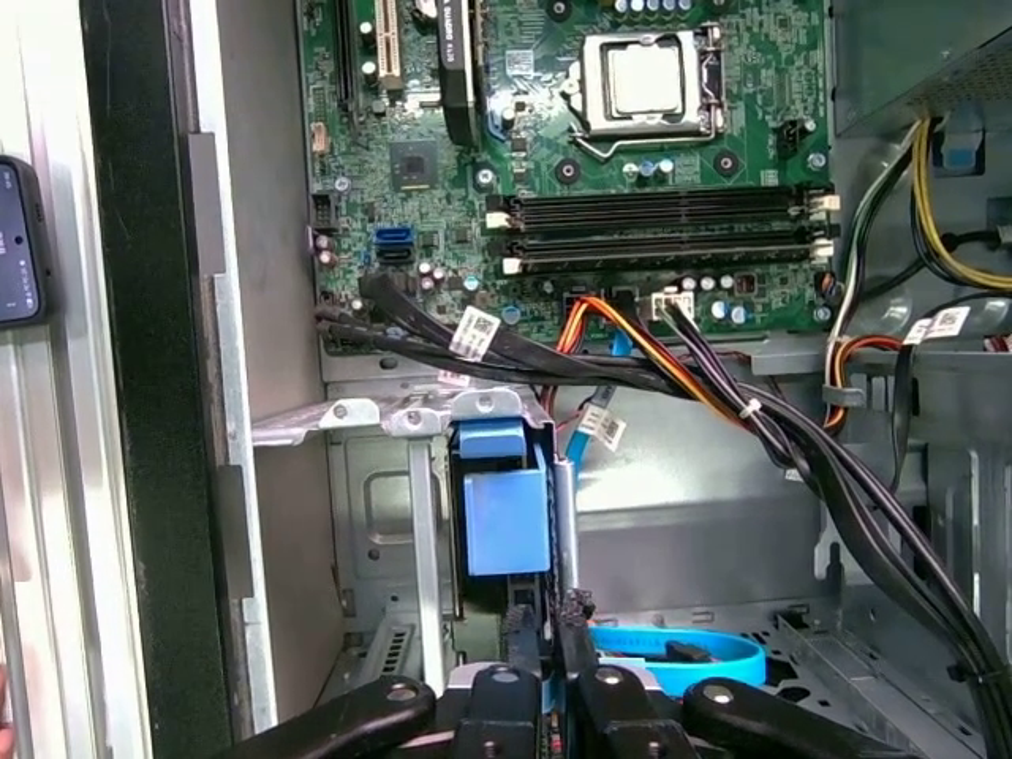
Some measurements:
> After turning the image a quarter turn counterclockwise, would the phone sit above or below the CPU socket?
Below
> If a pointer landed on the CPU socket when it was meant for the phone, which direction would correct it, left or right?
Left
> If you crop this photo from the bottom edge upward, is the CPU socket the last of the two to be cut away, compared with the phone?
Yes
